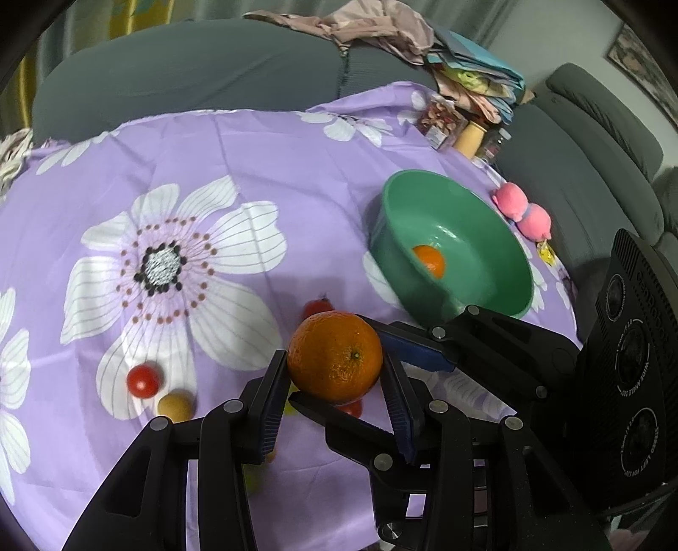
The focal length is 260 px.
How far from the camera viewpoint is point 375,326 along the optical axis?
0.12 meters

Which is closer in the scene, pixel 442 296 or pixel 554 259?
pixel 442 296

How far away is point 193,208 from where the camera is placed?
0.725 feet

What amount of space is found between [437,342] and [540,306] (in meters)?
0.42

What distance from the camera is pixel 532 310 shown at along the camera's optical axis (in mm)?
353

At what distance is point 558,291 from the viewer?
1.527ft

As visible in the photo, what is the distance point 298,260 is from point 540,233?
0.59 metres

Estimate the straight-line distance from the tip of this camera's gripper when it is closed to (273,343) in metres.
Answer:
0.09

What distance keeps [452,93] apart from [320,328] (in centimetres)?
77.0

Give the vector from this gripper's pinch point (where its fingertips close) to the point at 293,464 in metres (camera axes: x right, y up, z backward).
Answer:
(-0.032, -0.092, -0.026)

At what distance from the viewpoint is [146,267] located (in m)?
0.18

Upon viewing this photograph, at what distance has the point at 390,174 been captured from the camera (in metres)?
0.38

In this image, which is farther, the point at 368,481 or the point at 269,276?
the point at 269,276

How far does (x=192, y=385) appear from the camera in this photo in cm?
16.9

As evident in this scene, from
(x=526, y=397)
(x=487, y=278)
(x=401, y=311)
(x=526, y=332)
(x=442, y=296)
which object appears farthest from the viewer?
(x=487, y=278)

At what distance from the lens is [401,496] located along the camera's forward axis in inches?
2.71

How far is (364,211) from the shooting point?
0.31 meters

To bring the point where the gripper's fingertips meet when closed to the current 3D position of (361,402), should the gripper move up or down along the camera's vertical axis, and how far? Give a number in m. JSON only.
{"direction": "down", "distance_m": 0.050}

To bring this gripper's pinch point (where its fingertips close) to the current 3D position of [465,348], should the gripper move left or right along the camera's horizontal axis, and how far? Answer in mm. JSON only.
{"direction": "right", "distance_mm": 61}

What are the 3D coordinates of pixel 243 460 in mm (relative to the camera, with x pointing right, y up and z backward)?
(-29, -52, -64)

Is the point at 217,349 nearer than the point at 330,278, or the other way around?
the point at 217,349

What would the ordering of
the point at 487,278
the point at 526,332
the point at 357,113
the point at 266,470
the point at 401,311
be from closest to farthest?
1. the point at 526,332
2. the point at 266,470
3. the point at 401,311
4. the point at 487,278
5. the point at 357,113

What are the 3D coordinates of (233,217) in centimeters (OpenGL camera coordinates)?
(-9.8, 6.8, -22.4)

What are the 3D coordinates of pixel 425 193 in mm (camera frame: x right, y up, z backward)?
(112, 124, -303)

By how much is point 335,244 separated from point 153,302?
17.5 cm

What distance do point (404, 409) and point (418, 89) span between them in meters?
0.69

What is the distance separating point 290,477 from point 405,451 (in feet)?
0.41
